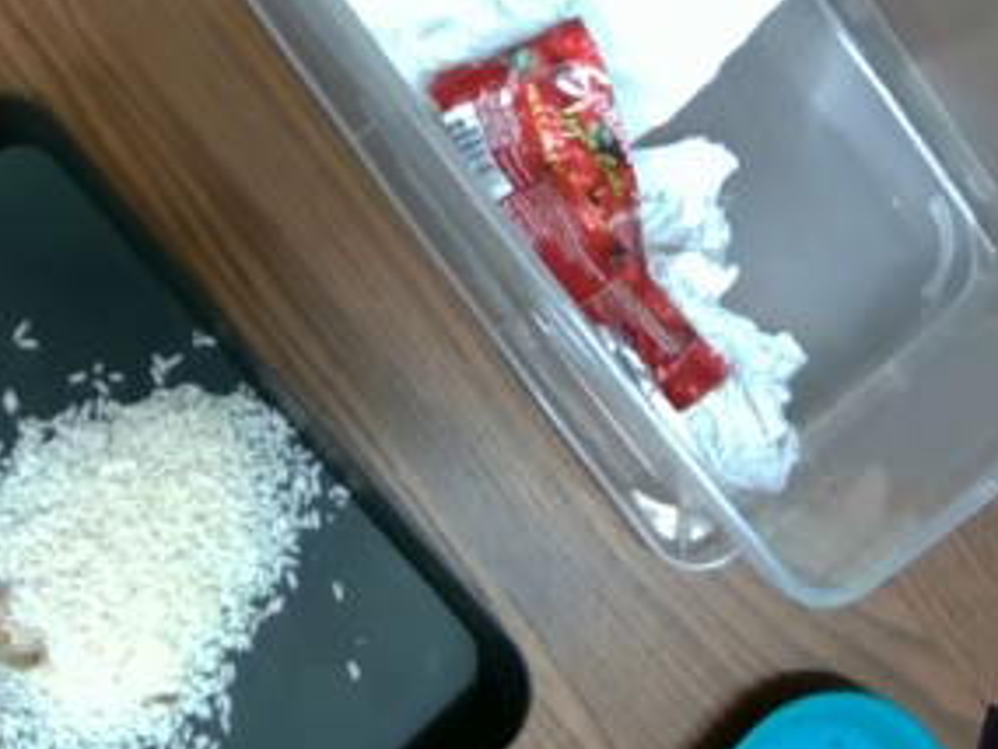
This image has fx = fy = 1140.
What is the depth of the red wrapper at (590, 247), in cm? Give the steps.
Actual span ≈ 10.9 cm
Endpoints: (508, 54), (637, 356)
Span in pixels = √((637 - 508)² + (356 - 54)²) = 328 px
Distance = focal length · actual span / span in pixels = 1140 · 10.9 / 328 = 37.9 cm
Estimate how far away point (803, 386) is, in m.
0.430
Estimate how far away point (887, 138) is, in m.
0.436
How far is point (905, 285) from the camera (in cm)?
43.7
